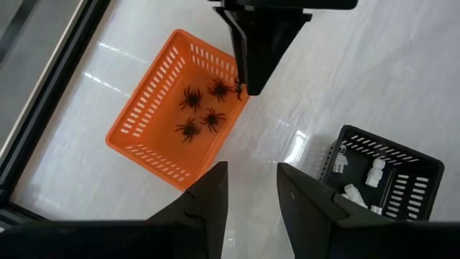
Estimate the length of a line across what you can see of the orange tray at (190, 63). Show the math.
True size: about 15.2 cm
Edges: (147, 169), (219, 50)
Size in pixels = sqrt((219 - 147)^2 + (169 - 50)^2) = 139 px
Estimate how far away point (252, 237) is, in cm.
28.9
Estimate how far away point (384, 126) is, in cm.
30.0
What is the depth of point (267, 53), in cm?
18.8
